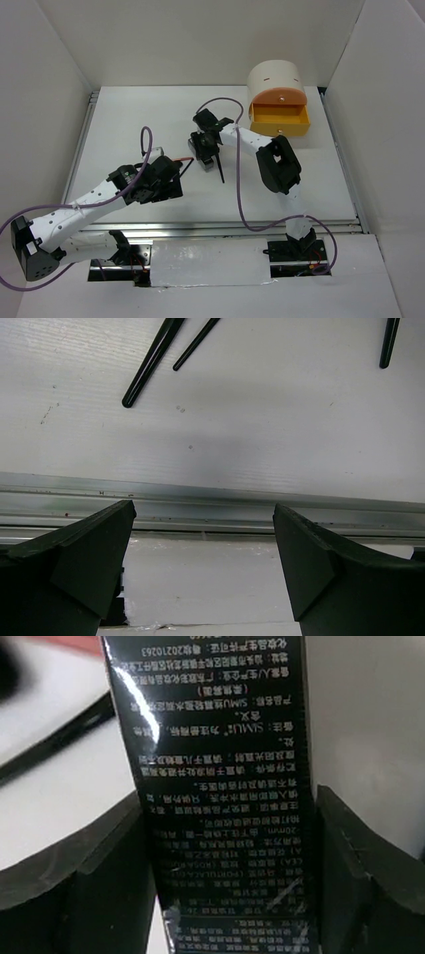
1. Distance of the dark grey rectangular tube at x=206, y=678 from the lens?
about 11 cm
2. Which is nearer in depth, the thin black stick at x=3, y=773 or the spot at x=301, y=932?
the spot at x=301, y=932
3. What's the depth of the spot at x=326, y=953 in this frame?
about 12 cm
